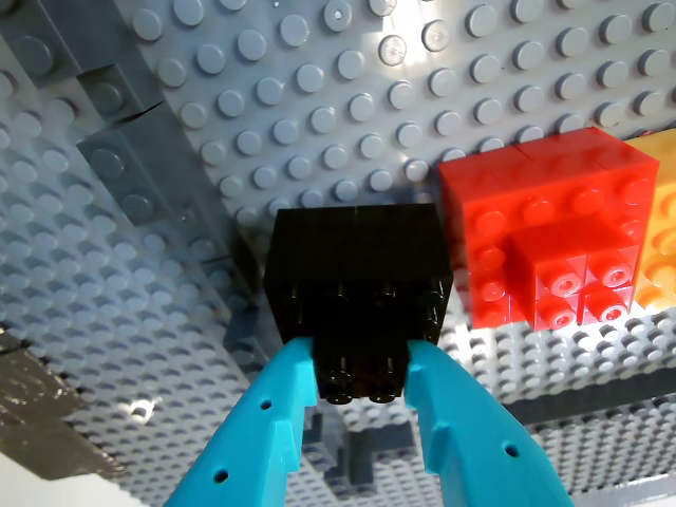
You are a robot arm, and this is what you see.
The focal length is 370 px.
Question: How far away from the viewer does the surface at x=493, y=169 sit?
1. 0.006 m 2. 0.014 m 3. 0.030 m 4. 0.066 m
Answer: 4. 0.066 m

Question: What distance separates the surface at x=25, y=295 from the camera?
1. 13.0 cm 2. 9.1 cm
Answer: 2. 9.1 cm

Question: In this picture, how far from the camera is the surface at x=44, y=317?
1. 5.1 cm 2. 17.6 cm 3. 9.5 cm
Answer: 3. 9.5 cm

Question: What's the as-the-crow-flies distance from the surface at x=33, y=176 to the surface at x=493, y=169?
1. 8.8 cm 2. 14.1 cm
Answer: 1. 8.8 cm

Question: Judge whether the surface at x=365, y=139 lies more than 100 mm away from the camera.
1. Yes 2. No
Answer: 2. No

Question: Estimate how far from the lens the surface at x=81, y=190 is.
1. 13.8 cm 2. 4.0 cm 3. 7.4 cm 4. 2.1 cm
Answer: 3. 7.4 cm

